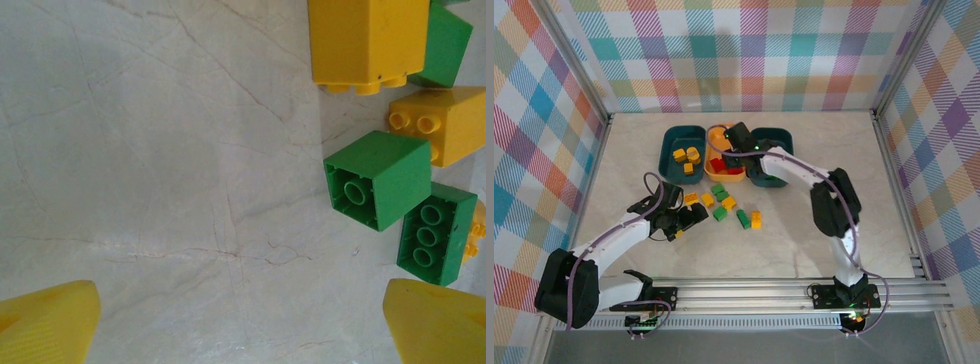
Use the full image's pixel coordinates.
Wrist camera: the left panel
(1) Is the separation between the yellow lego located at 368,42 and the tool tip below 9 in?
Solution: yes
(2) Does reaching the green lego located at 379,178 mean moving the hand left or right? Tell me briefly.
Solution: Looks like right.
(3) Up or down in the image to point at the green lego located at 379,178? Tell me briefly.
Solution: It has to go up to point at the green lego located at 379,178.
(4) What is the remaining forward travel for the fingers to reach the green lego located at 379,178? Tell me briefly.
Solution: Approximately 1.9 in.
